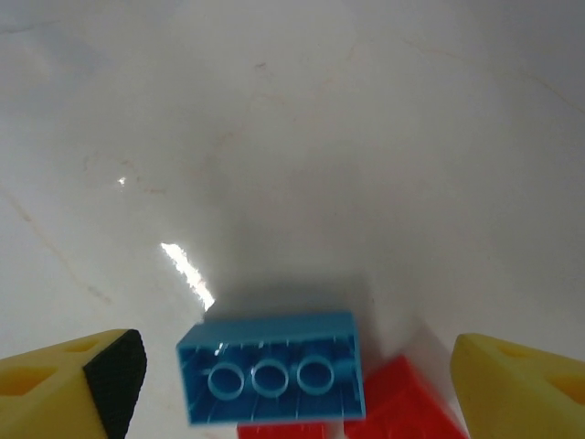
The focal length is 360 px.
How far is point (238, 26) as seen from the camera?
13.4 centimetres

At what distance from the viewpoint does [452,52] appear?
12.9 centimetres

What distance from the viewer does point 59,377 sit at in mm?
66

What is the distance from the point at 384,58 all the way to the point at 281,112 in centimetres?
4.2

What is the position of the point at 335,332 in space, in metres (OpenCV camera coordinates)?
(0.015, 0.038, 0.122)

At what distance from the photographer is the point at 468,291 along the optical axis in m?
0.138

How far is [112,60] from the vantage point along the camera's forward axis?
0.140m

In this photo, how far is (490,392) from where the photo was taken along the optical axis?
0.076 m

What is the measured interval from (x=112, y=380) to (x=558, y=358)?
97 millimetres

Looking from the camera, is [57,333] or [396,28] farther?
[57,333]

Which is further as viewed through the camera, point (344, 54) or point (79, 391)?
point (344, 54)

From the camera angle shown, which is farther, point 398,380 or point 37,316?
point 37,316

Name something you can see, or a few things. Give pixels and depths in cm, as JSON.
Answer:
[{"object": "blue lego", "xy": [275, 367], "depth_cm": 13.0}]

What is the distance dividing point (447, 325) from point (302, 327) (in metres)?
0.059

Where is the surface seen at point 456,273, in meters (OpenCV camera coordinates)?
(0.064, 0.021, 0.138)

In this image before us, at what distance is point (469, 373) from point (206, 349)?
8.8 centimetres

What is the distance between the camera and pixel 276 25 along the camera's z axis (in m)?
0.133

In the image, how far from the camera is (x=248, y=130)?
13.8 cm
